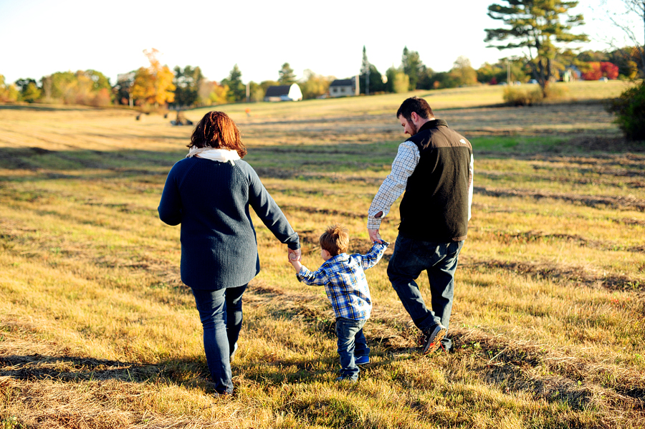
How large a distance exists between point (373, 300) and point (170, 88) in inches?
2987

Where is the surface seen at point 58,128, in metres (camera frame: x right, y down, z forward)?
(-20.83, -6.78, 34.78)

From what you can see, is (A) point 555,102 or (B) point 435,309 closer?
(B) point 435,309

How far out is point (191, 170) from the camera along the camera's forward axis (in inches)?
124

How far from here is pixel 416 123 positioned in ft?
12.5

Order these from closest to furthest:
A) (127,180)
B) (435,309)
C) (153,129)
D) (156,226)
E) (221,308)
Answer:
(221,308) < (435,309) < (156,226) < (127,180) < (153,129)

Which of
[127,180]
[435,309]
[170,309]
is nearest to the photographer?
[435,309]

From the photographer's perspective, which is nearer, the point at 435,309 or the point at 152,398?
the point at 152,398

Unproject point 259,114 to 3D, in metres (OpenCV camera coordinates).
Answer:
(-7.14, -11.22, 49.66)

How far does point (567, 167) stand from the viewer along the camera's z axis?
13922 millimetres

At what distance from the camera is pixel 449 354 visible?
157 inches

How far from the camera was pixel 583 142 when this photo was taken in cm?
1802

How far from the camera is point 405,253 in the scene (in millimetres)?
3779

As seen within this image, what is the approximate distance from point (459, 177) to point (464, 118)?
2985 cm

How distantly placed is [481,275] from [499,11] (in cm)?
4873

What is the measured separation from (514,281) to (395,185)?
119 inches

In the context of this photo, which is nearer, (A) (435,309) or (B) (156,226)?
(A) (435,309)

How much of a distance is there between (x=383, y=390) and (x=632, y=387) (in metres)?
1.85

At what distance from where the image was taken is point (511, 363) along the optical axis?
3811mm

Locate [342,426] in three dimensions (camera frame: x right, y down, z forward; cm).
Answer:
(14, 148, 309)

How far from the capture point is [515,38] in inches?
1825

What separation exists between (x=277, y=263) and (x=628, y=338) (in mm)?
4583

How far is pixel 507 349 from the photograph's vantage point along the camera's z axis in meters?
3.96
